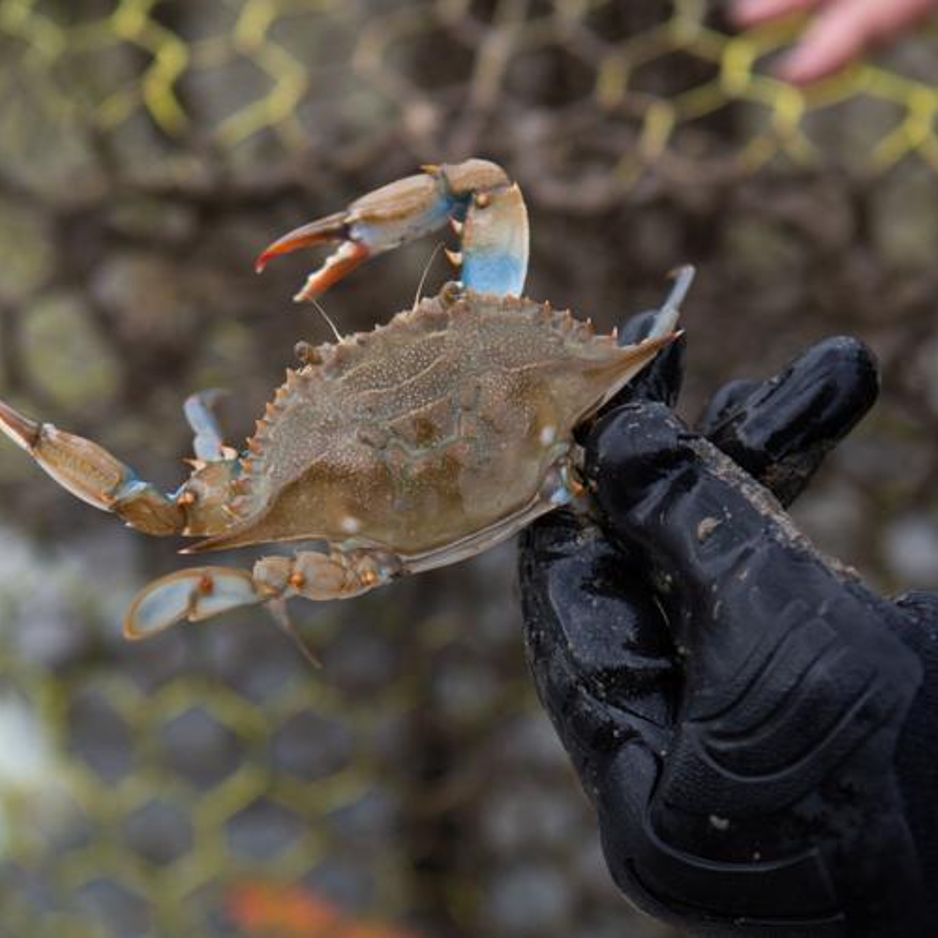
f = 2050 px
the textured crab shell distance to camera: 39.7 cm
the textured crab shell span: 10.0 cm
